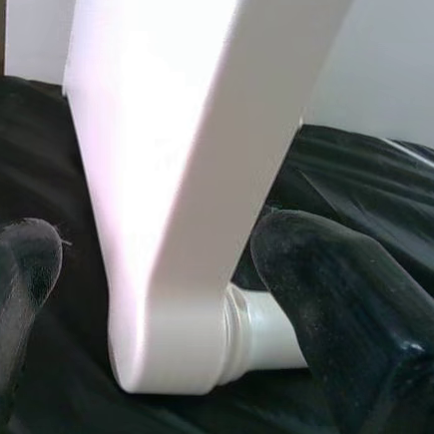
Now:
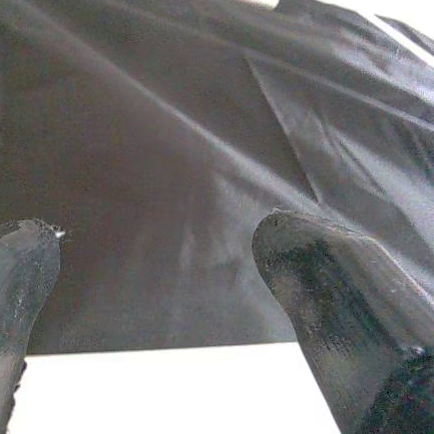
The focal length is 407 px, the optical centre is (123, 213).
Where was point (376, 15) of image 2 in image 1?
[398, 141]
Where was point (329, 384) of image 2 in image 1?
on the gripper
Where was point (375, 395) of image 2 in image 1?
on the gripper
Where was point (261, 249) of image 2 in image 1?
on the gripper
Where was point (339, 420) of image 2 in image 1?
on the gripper
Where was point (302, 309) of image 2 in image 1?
on the gripper
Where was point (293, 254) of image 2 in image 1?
on the gripper
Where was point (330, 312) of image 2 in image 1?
on the gripper
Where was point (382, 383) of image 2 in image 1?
on the gripper
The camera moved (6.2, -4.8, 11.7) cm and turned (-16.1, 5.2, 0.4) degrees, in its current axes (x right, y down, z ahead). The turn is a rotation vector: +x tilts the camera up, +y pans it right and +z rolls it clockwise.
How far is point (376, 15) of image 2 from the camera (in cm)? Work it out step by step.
Same point in image 1: (398, 141)
Lens distortion: small
Corrected for the turn = (398, 141) rotated by (16.1, -5.2, -0.4) degrees = (368, 20)
Parallax in x = 368 - 376 = -8 px, too small to triangulate
Depth ≈ 54.9 cm
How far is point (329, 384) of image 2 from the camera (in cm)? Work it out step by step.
Same point in image 1: it moves with the camera, so can't triangulate
Depth ≈ 7.1 cm
